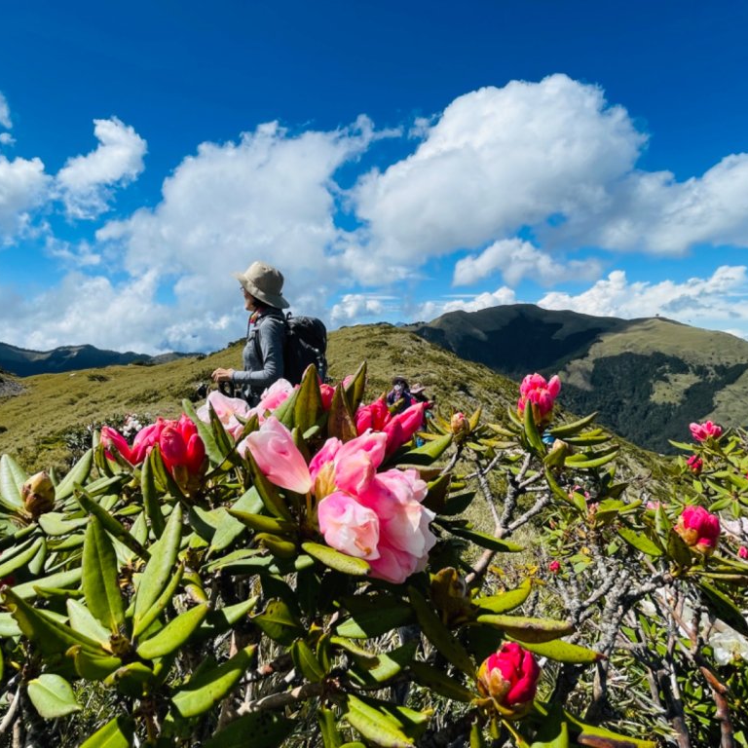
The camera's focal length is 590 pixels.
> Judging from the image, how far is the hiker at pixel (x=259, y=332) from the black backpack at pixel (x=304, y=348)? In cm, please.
34.6 centimetres
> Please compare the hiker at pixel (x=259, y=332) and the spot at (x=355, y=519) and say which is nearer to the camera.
the spot at (x=355, y=519)
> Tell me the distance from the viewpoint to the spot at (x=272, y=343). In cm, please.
340.9 centimetres
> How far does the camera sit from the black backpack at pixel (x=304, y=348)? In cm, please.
367.7 centimetres
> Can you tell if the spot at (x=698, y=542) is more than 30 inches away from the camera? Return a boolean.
true
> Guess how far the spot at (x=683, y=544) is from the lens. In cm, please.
159.5 centimetres
